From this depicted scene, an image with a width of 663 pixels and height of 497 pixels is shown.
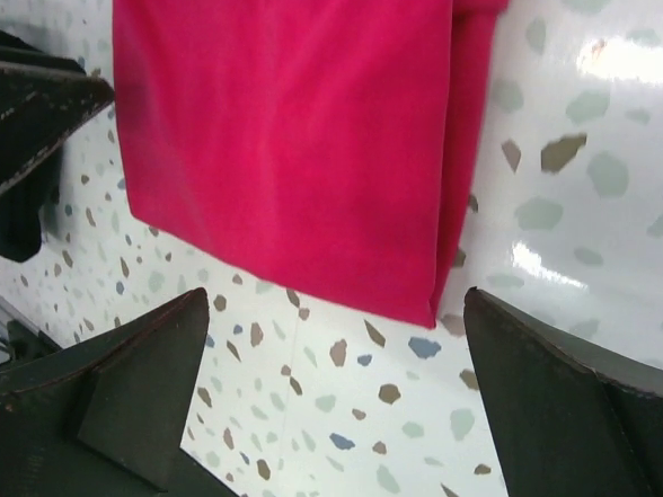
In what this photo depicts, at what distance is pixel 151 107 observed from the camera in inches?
10.91

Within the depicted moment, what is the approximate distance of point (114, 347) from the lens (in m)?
0.09

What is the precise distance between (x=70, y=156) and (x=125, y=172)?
141 millimetres

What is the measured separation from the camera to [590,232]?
182 mm

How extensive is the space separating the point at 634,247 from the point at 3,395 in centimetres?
20.2

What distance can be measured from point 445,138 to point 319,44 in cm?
6.9

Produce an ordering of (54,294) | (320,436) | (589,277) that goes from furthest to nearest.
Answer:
(54,294), (320,436), (589,277)

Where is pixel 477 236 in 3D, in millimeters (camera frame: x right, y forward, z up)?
(70, 210, 6)

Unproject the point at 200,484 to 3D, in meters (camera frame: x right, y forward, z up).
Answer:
(-0.122, 0.412, -0.219)

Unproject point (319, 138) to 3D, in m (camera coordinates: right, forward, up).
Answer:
(-0.005, 0.205, 0.051)

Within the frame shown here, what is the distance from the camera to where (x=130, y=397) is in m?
0.10

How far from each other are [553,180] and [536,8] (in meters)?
0.07

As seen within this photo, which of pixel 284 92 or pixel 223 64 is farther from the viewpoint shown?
pixel 223 64

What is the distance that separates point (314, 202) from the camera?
0.22 m

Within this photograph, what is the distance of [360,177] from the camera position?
205mm

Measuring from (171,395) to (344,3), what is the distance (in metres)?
0.16

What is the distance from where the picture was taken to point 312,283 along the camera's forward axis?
24.0 centimetres

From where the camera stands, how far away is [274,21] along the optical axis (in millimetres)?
212

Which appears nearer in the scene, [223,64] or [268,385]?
[223,64]

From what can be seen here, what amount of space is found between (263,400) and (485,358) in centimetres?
24.1

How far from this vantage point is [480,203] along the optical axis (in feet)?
0.68

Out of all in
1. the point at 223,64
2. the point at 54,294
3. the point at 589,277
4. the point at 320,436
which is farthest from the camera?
the point at 54,294
